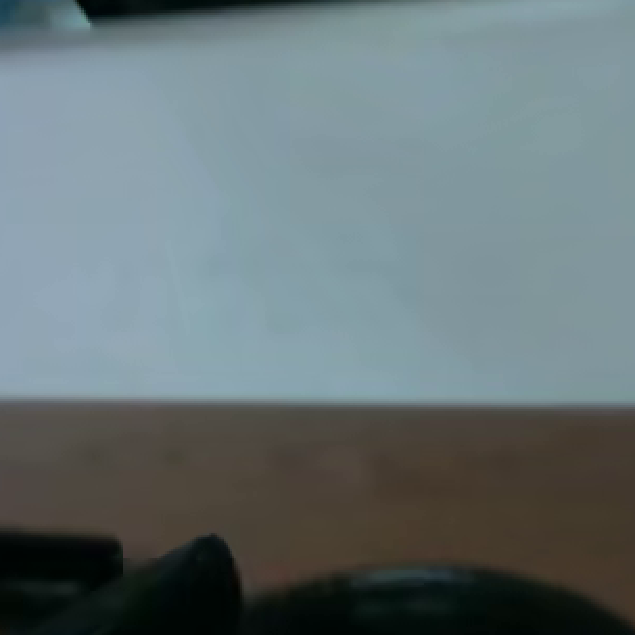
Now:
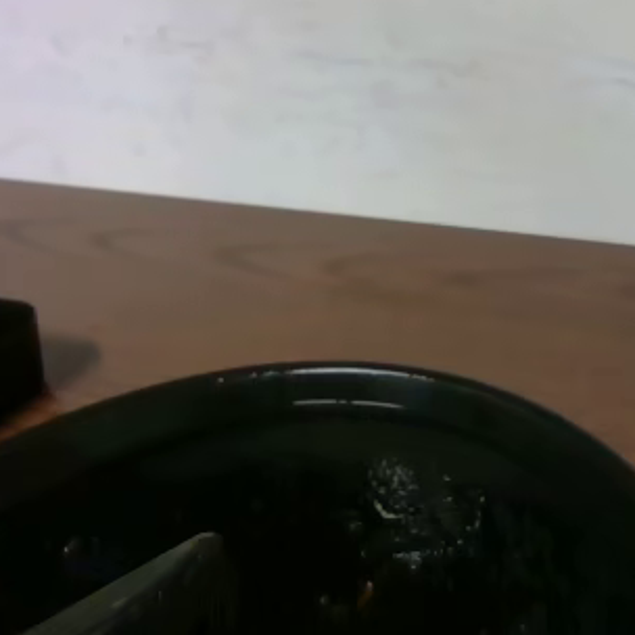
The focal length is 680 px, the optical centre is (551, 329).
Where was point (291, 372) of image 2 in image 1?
[346, 581]
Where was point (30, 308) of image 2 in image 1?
[116, 542]
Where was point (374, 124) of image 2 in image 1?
[406, 322]
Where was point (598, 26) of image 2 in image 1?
[597, 222]
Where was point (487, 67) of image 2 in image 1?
[503, 265]
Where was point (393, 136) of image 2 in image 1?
[423, 331]
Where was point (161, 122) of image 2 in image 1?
[218, 337]
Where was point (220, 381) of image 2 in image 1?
[283, 596]
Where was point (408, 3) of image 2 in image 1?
[429, 220]
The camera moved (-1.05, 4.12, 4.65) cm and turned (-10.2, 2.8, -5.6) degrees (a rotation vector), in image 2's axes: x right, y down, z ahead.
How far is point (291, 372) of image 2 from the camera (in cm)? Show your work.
Match in image 1: (346, 581)
Lens distortion: small
With the camera's turn undone = (346, 581) rotated by (10.2, -2.8, 5.6) degrees = (302, 432)
Parallax in y = 432 - 372 = 60 px
Pixels from centre = 432 - 329 = 103 px
Depth = (focal length * move down - pixels from centre * move ahead) / parallax = (680 * 4.12 - 103 * 4.65) / 60 = (2801.6 - 478.95) / 60 = 2322.65 / 60 = 38.7 cm
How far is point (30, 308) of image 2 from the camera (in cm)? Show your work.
Match in image 1: (116, 542)
Lens distortion: too large to triangulate
Estimated depth: about 37.2 cm
